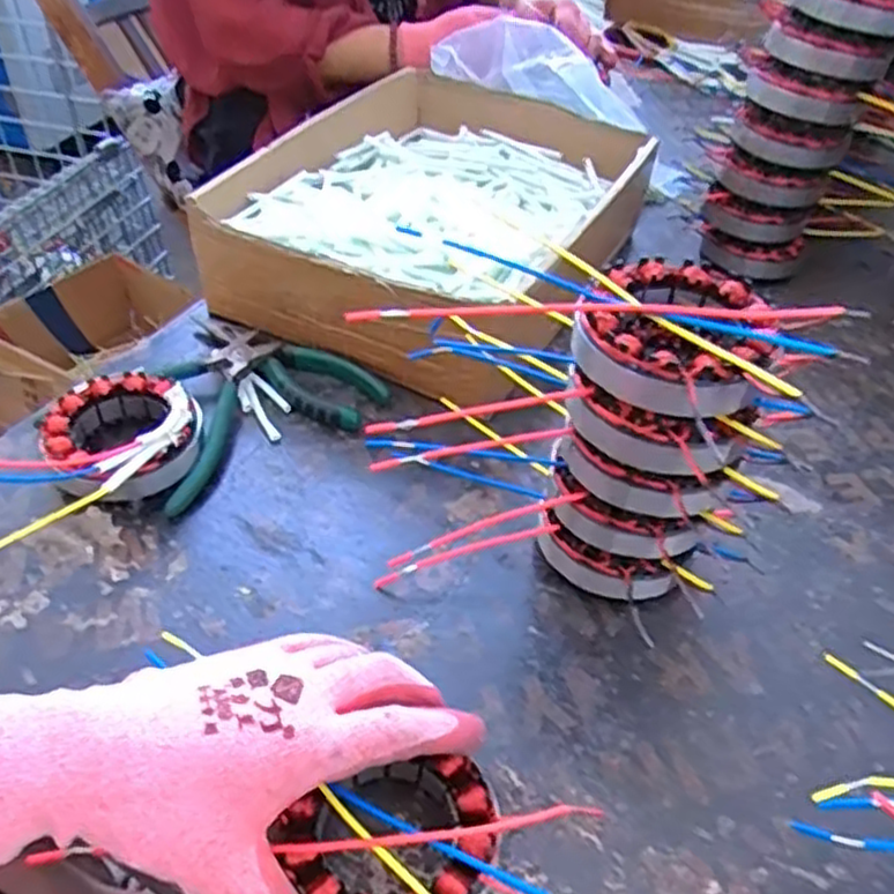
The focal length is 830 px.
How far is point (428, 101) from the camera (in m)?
0.601
